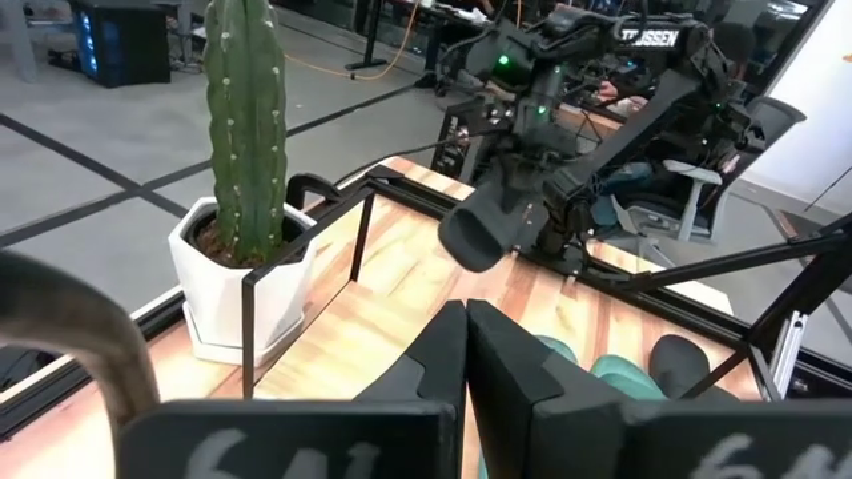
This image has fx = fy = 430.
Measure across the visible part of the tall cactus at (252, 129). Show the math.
True size ≈ 6.5 cm
Opposite edges: (209, 132), (285, 128)
Size in the image = sqrt((285 - 209)^2 + (132 - 128)^2) = 76 px
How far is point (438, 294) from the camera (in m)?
0.66
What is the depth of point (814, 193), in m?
4.47
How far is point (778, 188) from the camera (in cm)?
463.4
